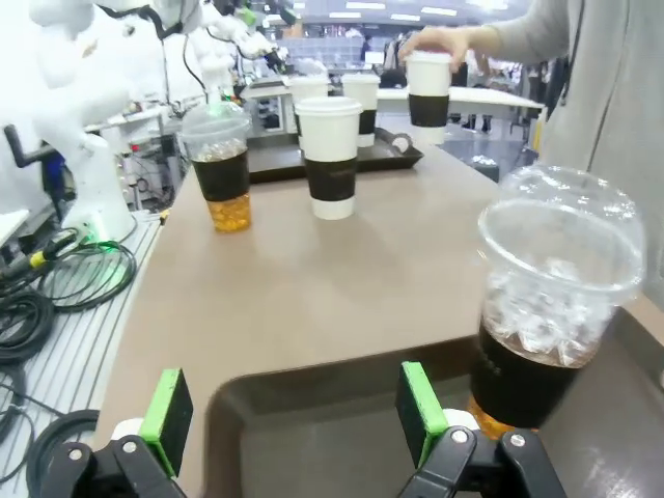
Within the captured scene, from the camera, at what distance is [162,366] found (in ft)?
0.99

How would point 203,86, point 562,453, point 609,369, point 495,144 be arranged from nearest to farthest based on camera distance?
point 562,453 < point 609,369 < point 203,86 < point 495,144

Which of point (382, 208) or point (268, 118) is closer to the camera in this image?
point (382, 208)

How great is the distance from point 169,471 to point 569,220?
18.4 centimetres

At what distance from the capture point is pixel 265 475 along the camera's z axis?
0.711ft

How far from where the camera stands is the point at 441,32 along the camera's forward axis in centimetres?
61.2

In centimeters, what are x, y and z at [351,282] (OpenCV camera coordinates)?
(2.0, 2.6, 40.7)

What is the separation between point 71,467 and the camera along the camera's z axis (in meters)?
0.07

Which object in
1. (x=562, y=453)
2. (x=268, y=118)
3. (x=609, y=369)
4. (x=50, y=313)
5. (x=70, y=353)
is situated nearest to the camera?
(x=562, y=453)

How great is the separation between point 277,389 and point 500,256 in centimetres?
18.3

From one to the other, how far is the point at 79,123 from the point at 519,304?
860 mm

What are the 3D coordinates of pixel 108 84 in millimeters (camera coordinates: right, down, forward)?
(-510, -396, 682)

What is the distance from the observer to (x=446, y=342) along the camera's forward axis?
28.0 centimetres

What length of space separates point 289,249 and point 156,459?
0.39 m

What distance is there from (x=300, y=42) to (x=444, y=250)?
21.512ft

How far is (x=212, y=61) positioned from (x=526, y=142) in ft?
10.09

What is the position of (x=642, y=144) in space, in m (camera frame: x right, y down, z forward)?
(0.424, -0.156, 0.369)

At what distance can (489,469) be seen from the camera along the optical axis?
9.7cm

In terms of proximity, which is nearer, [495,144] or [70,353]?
[70,353]

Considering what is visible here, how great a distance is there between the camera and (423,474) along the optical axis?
0.290 ft

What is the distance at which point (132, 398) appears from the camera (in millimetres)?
268

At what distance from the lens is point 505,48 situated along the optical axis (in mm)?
619

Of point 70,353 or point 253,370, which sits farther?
point 70,353
